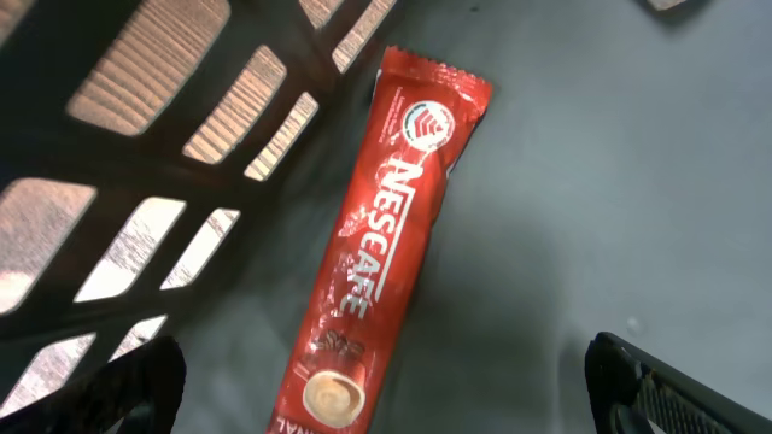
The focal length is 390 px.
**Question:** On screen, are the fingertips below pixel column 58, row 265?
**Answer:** Yes.

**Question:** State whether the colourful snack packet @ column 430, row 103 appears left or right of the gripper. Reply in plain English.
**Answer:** Confirmed: right.

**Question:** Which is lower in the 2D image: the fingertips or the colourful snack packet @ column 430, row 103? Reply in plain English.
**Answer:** The fingertips are lower in the 2D image.

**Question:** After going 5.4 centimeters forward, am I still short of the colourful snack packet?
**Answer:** No.

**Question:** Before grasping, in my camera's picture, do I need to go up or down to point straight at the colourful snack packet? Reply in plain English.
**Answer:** Camera frame says up.

